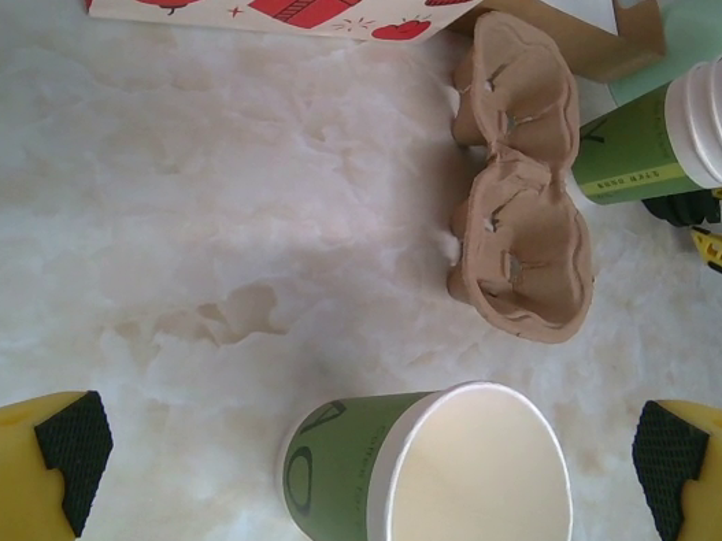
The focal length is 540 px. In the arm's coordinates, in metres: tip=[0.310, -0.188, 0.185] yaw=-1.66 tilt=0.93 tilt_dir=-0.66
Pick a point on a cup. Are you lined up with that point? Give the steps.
Cup: at (351, 484)
Where the gripper would land if it went straight down: (134, 399)
Offset right in the image ≈ 0.056 m
Offset up in the image ≈ -0.027 m
Image right, in the arm's axes = (cos(yaw), sin(yaw)) = (cos(-1.66), sin(-1.66)) = (-0.089, -0.996)
Image up, in the arm's axes = (-sin(yaw), cos(yaw)) = (0.996, -0.089)
Move = offset right * image right + offset up * image up = 0.056 * (-0.089, -0.996) + (-0.027) * (0.996, -0.089) = (-0.032, -0.053) m
New position = tip + move = (0.310, -0.188) + (-0.032, -0.053) = (0.278, -0.241) m
Distance to move = sqrt((-0.032)^2 + (-0.053)^2) = 0.062 m
Lined up (within 0.02 m)? 0.062 >= 0.02, so no
